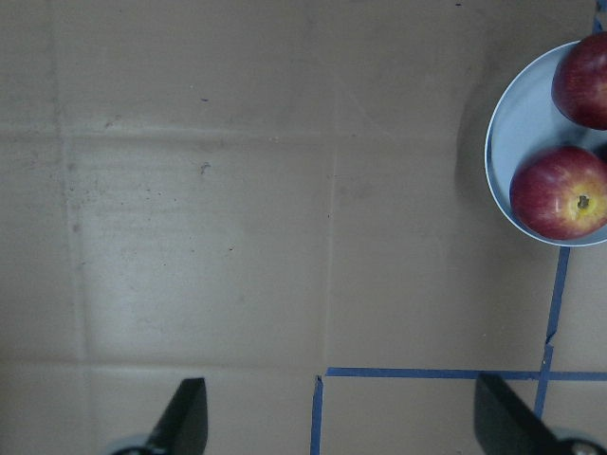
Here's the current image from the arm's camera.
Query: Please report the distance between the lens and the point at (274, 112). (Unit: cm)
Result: 40.0 cm
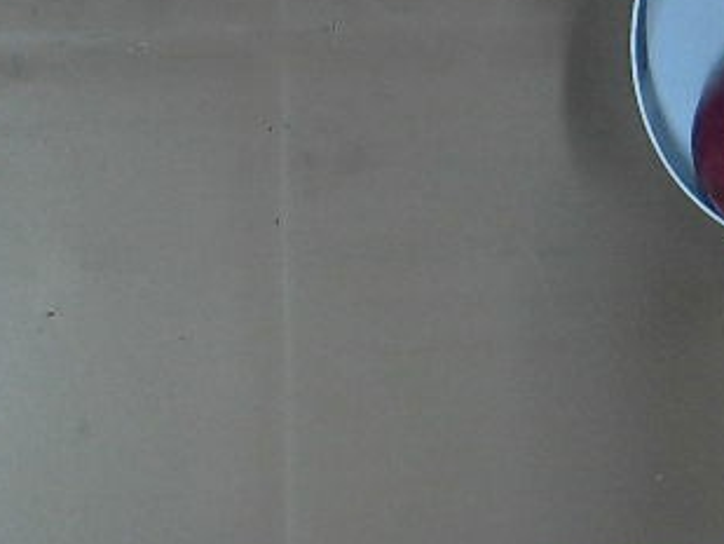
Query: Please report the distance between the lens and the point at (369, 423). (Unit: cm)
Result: 46.9 cm
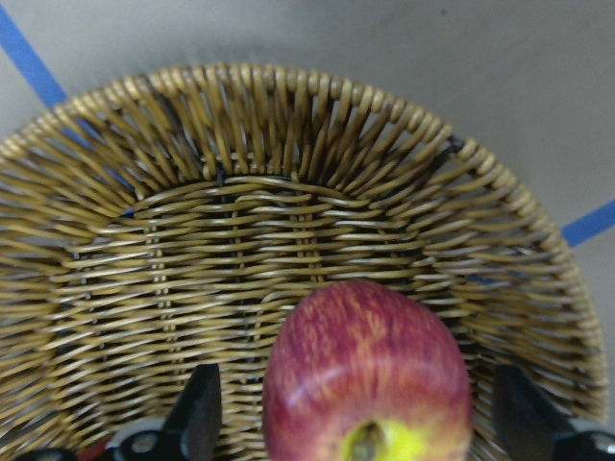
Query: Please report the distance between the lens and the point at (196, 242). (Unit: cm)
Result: 16.9 cm
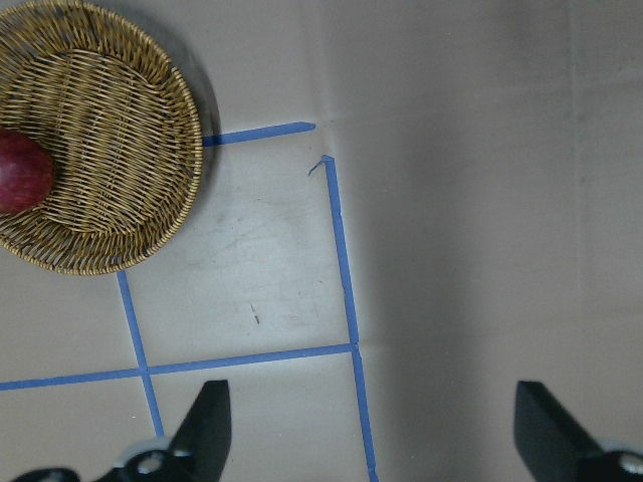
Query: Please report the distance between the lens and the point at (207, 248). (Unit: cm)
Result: 48.6 cm
